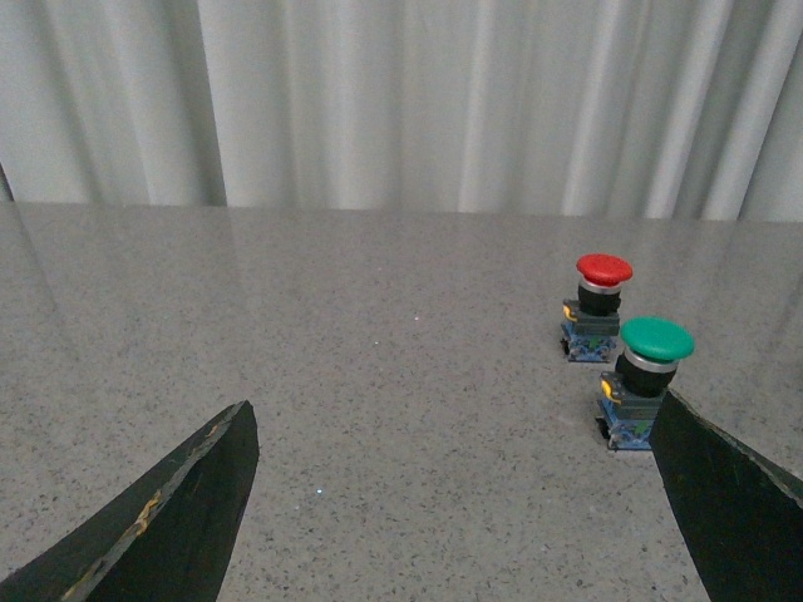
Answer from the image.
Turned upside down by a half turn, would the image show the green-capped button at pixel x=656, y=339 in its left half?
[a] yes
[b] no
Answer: [a]
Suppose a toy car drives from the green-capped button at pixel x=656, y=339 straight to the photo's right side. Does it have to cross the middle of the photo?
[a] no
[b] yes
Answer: [a]
